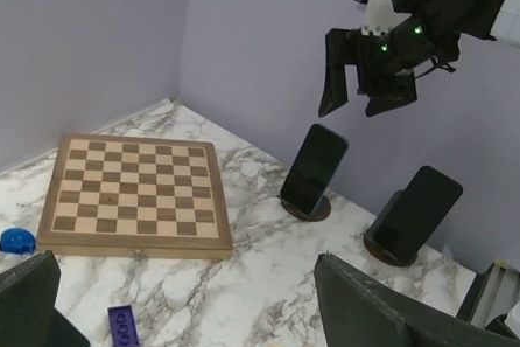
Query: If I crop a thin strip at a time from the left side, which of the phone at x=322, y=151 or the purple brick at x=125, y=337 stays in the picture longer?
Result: the phone
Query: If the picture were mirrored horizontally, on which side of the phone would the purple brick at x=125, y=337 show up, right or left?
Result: right
